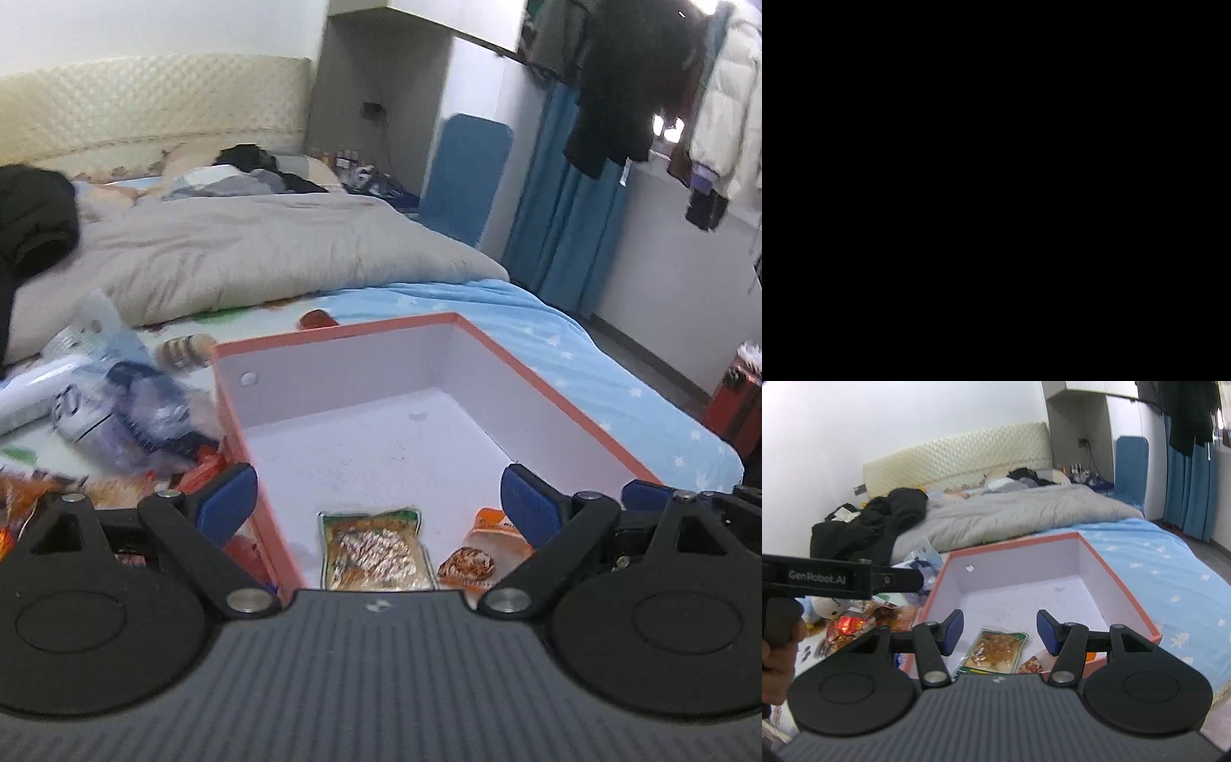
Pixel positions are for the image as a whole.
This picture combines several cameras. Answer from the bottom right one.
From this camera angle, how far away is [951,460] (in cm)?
174.9

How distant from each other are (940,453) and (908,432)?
42.1 cm

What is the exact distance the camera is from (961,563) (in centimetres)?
50.4

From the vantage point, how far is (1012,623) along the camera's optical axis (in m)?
0.419

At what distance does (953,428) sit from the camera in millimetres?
1676

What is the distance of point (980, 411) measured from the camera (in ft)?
5.332

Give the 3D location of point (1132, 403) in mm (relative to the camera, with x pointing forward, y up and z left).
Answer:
(1215, 1365, -1132)

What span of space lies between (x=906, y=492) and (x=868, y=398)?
1674 mm

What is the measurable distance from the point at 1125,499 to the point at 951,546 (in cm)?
142.5

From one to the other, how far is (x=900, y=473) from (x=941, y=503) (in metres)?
1.093

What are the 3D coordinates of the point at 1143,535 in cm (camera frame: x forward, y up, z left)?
(62.3, 9.3, -49.3)

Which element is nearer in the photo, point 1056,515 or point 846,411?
point 1056,515

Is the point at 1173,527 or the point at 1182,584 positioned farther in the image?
the point at 1173,527

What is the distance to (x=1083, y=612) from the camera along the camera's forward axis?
0.404 m

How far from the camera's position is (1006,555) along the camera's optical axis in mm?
494

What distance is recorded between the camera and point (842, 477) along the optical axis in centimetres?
170.8

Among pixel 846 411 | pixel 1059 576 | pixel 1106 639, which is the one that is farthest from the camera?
pixel 846 411

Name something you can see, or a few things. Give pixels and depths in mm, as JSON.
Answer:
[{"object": "headboard", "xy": [955, 457], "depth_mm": 1744}, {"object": "pink-rimmed box", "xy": [1106, 594], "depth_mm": 346}, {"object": "green-edged snack packet", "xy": [996, 652], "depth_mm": 347}]
